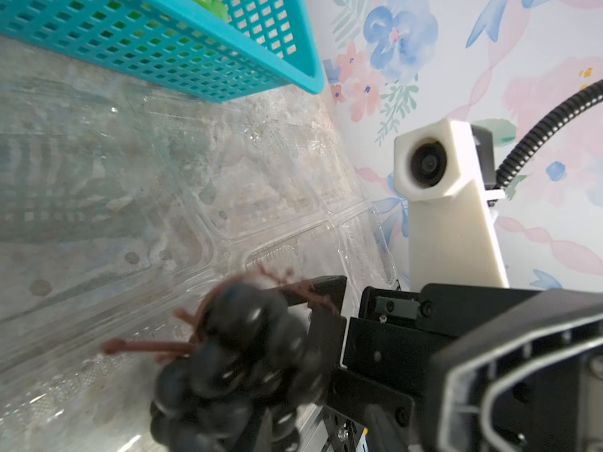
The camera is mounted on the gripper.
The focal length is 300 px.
<question>is the teal perforated plastic basket at pixel (109,17) left of the jaws</question>
<answer>Yes.</answer>
<question>The teal perforated plastic basket at pixel (109,17): how far in front of the fingers, along the direction the hand points, in inches?</question>
<answer>5.2</answer>
